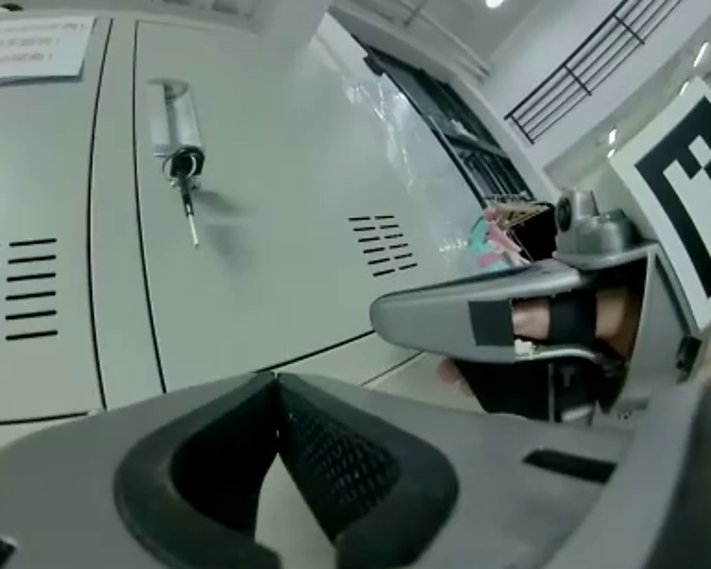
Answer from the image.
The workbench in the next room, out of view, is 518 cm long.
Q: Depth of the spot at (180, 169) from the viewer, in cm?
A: 14.1 centimeters.
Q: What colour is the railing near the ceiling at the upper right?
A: Black
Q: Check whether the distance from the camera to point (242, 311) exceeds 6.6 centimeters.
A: yep
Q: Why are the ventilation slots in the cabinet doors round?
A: They aren't round; they are narrow, straight slits.
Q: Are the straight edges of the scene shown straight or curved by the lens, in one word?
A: Curved
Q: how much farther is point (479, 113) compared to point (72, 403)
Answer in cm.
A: Around 486.2 centimeters, I think.
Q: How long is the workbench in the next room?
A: 518 cm
